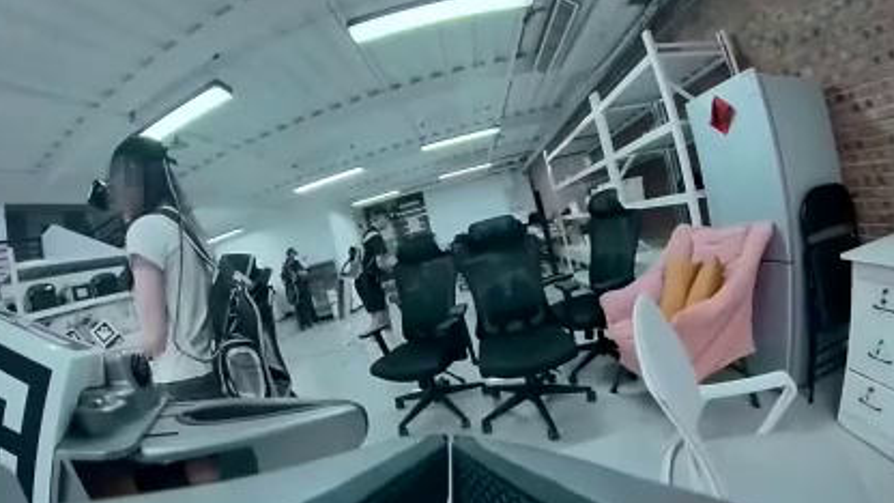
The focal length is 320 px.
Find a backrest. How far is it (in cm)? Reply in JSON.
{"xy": [499, 263], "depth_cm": 195.1}
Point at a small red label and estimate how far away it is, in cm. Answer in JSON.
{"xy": [723, 115], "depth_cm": 118.1}
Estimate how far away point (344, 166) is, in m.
4.633
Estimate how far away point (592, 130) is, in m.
3.010
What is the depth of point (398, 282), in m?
2.195
